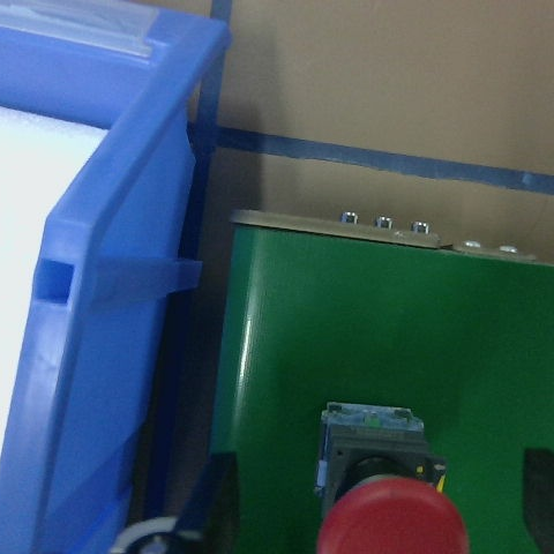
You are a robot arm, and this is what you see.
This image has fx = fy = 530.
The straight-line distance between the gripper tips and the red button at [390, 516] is 2.3 cm.
